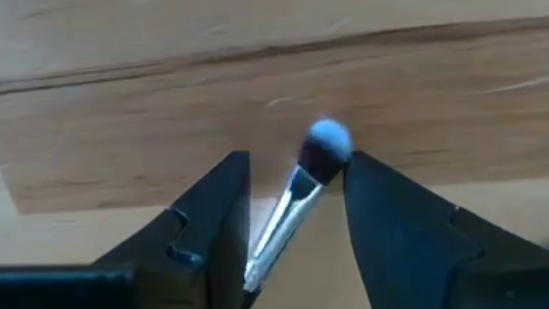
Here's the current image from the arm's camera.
Q: in gripper frame, up/down to the silver ferrule at x=303, y=188?
A: down: 0.2 inches
Q: Looking at this photo, what's the depth of the silver ferrule at x=303, y=188?
A: approximately 4.4 inches
